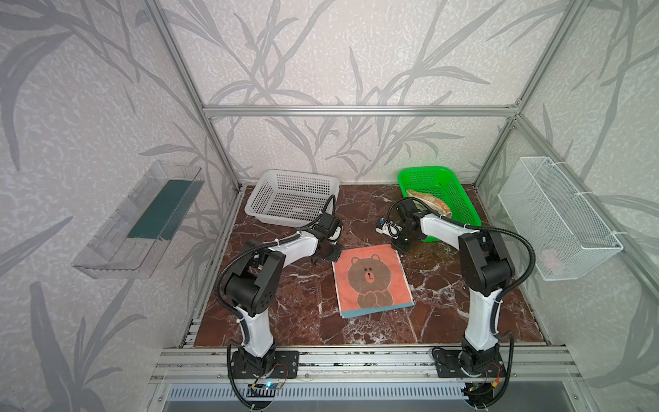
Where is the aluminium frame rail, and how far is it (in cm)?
(208, 110), 95.9 cm
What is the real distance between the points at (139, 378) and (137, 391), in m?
0.03
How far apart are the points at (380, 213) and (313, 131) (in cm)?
45.9
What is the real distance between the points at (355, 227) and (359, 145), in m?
0.36
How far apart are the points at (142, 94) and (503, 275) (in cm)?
104.1
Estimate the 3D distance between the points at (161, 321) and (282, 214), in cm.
54.9
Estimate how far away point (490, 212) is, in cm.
119.2
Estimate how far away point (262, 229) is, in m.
1.07
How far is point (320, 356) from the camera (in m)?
0.78
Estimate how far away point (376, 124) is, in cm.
104.1
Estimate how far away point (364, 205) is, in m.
1.16
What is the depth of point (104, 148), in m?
0.60
